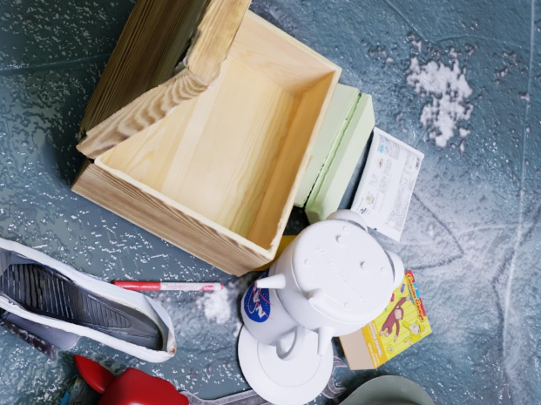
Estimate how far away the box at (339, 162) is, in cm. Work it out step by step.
Edges: (360, 91), (310, 222)
Actual size ≈ 18.4 cm
Size in pixels = √((360 − 310)² + (222 − 91)²) = 140 px
Focal length ≈ 800 px
Distance from the camera = focal length × actual size ÷ size in pixels = 800 × 18.4 ÷ 140 = 105.1 cm
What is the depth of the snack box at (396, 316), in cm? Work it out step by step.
Edges: (421, 297), (349, 369)
Actual size ≈ 13.0 cm
Size in pixels = √((421 − 349)² + (369 − 297)²) = 102 px
Distance from the camera = focal length × actual size ÷ size in pixels = 800 × 13.0 ÷ 102 = 102.0 cm
